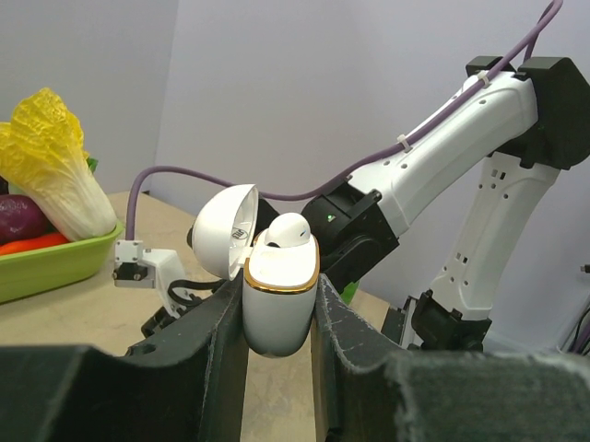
the charging case at pixel (x=282, y=304) camera range = 9.9 cm
distance from camera to the spot at pixel (x=412, y=165) = 31.0 cm
distance between the spot at pixel (x=510, y=136) and the charging case at pixel (x=282, y=304) = 32.4 cm
which farther the spot at pixel (x=34, y=143) or the spot at pixel (x=223, y=301) = The spot at pixel (x=34, y=143)
distance camera to the spot at pixel (x=510, y=136) = 33.2 cm
estimated depth of the spot at pixel (x=218, y=161) = 89.4 cm
the spot at pixel (x=132, y=381) camera range = 4.2 cm
Euclidean distance the spot at pixel (x=218, y=161) to the spot at pixel (x=132, y=381) = 88.9 cm
